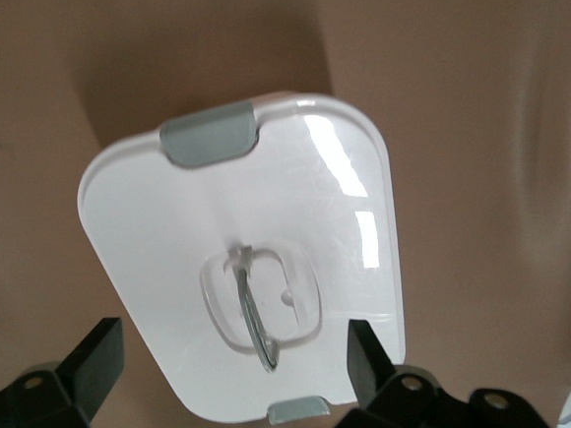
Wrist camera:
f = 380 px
Query: Exercise: find the lateral displacement from the fingertips to the white box near (178, 203). Answer in m. A rough figure will do.
Result: 0.05 m left.
Query: fingertips to the white box near (178, 203), forward component along the gripper's axis only? Answer in m. A rough figure will do.
Result: 0.12 m.
Query: From what the wrist cam shows, up or down to be dead-on the white box near (178, 203)?
Result: Up.
